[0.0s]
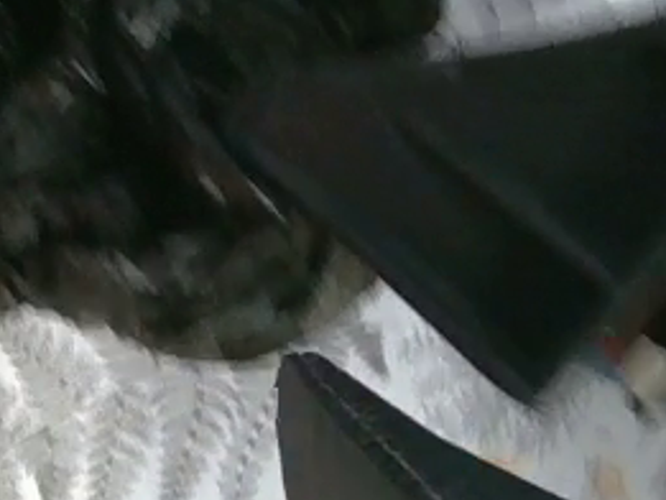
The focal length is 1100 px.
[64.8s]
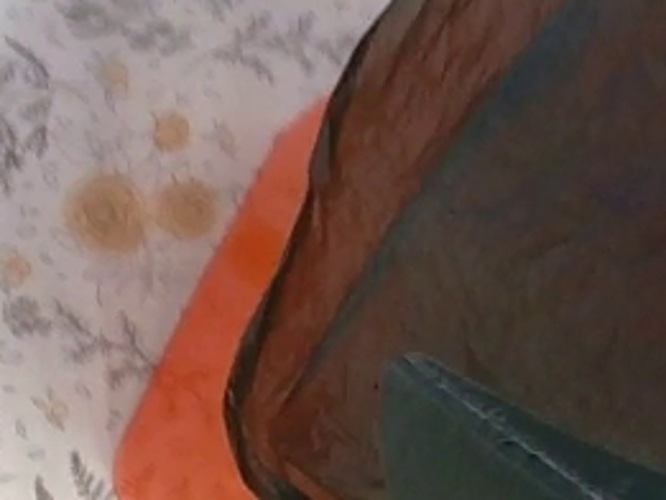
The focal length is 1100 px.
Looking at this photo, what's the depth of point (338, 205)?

28.6 centimeters

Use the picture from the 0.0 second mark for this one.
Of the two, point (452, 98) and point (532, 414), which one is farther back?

Point (532, 414)

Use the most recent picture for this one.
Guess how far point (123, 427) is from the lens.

48.2 centimeters

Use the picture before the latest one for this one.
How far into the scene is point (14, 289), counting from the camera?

23.3 centimeters

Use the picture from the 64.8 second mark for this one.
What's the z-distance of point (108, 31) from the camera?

52.0 centimeters

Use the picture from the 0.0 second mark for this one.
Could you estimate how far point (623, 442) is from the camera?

38.0 centimeters

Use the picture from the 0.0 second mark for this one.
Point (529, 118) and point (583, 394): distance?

19.9 centimeters

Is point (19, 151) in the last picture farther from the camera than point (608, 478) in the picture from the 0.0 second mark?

Yep

